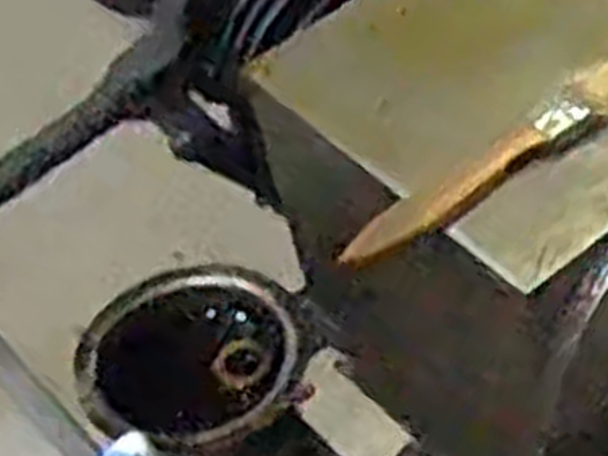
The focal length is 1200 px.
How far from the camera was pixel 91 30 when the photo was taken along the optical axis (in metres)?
0.750

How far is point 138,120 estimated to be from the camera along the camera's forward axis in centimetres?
65.0

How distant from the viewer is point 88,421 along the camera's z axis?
2.523 feet

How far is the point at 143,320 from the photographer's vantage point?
2.491 ft

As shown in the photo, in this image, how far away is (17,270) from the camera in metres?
0.678

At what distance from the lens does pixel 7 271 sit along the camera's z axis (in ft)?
2.208

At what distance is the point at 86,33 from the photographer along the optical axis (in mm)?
748

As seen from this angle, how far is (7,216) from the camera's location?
646mm

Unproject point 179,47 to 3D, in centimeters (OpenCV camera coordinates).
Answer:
(-5.9, -8.9, 64.1)

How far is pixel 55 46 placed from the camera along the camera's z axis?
0.722m
